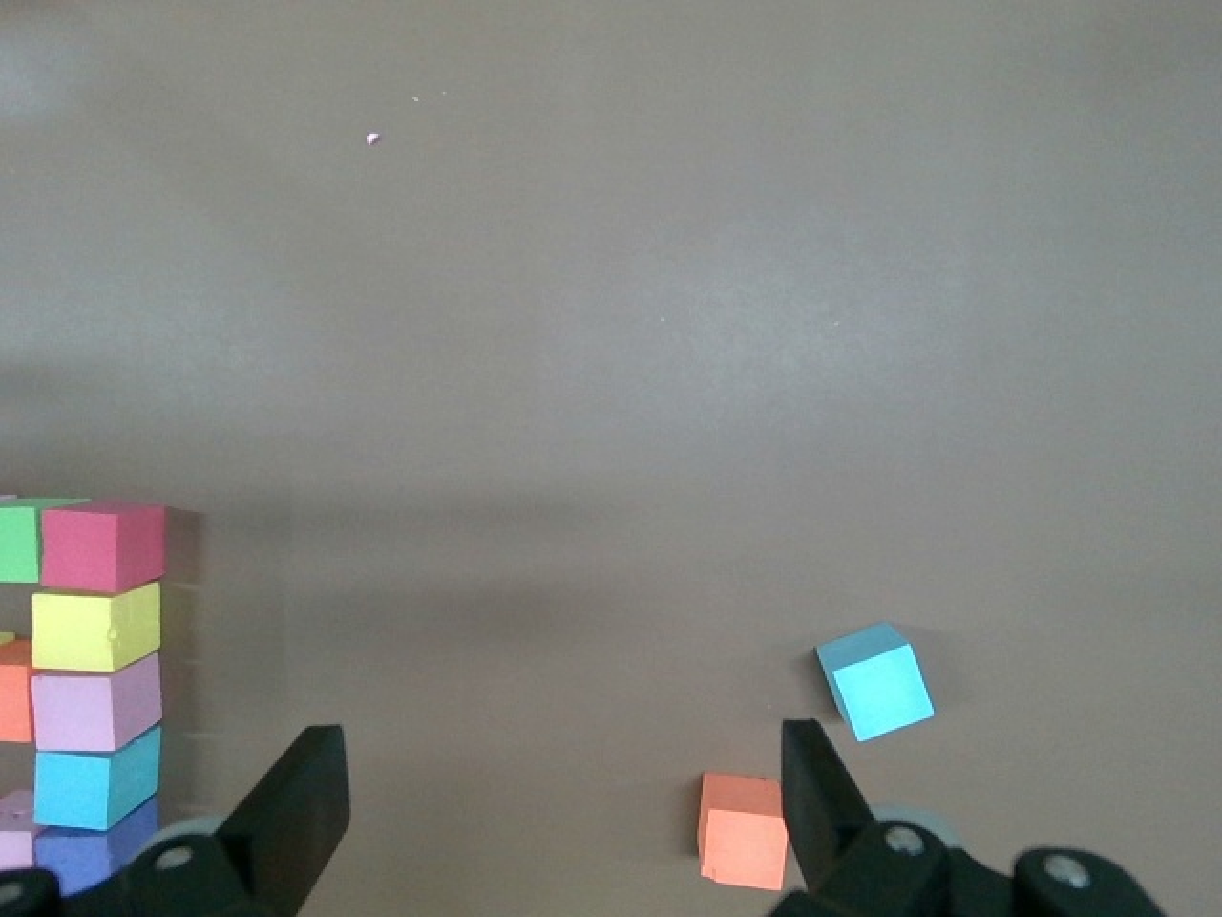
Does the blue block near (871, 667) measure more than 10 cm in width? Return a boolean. False
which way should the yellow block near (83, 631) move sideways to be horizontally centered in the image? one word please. Right.
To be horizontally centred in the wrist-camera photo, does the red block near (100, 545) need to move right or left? Right.
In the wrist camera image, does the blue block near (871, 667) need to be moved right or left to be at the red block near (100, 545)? Left.
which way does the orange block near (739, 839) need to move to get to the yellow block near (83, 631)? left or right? Left.
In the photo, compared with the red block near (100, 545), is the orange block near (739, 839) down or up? Down.
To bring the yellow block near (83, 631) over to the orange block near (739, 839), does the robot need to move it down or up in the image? Down.
